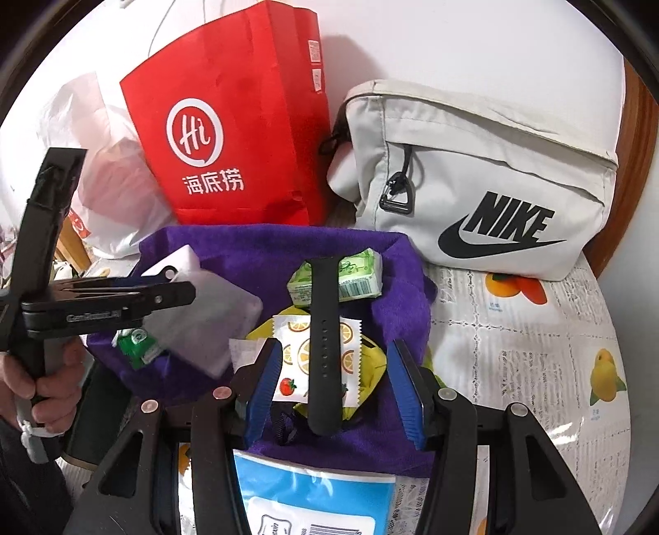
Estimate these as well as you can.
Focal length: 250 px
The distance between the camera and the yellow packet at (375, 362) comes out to 16 cm.
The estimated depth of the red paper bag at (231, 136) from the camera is 21 cm.
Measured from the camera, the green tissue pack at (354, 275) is 19 cm away.
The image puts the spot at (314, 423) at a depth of 13 cm.
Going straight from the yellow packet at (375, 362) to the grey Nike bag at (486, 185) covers 17 cm.
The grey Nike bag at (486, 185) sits 18 cm from the camera.
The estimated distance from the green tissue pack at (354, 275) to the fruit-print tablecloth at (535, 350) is 19 cm.
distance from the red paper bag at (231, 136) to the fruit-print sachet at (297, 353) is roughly 21 cm
